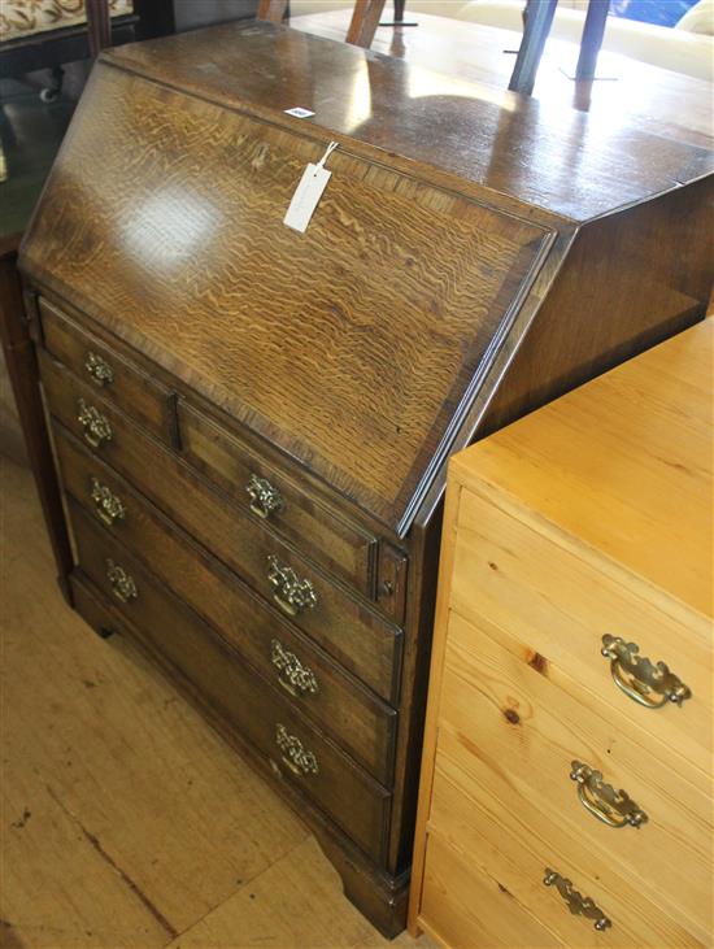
The longest side of the white paper price tag at 309,192 is approximately 0.12 metres.
The real-world length of the brass escutcheon at 643,675 comes to approximately 0.10 metres.
Seen from the camera, the brass escutcheon at 643,675 lies at a depth of 1.51 metres.
In the real scene, the brass escutcheon at 643,675 and the white paper price tag at 309,192 are separated by 0.74 metres, point to point.
